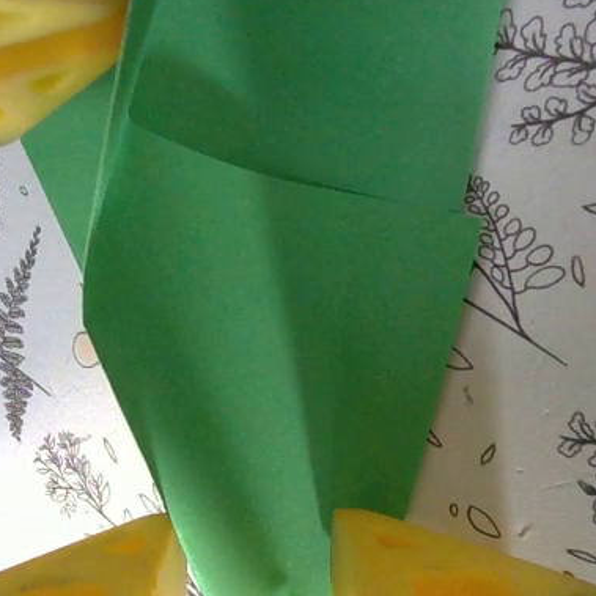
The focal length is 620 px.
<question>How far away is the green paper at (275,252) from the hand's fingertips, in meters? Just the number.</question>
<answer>0.044</answer>
